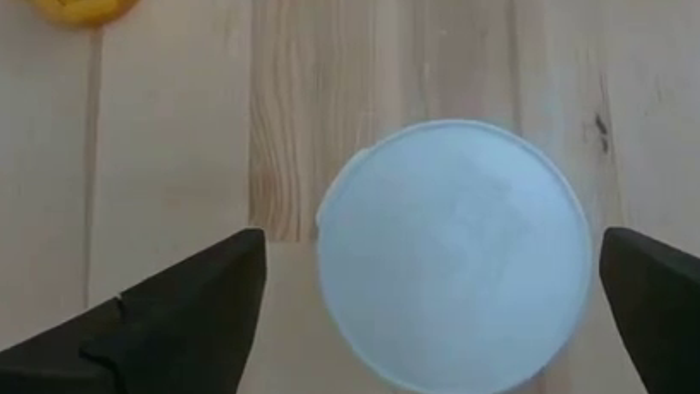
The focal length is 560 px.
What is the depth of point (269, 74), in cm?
16.3
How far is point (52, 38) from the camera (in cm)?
16.3
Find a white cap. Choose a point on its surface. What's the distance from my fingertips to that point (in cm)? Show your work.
Where the fingertips would meet: pixel (436, 248), depth: about 10.9 cm
White cap: pixel (457, 252), depth: about 9.0 cm
Ahead = object depth - fingertip depth = 9.0 - 10.9 = -1.9 cm
Right of the fingertips: about 0.2 cm
Down from the fingertips: about -0.3 cm
Distance = sqrt(ahead^2 + right^2 + down^2) = sqrt((-1.9)^2 + 0.2^2 + (-0.3)^2) = 1.9 cm
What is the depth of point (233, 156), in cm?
15.9
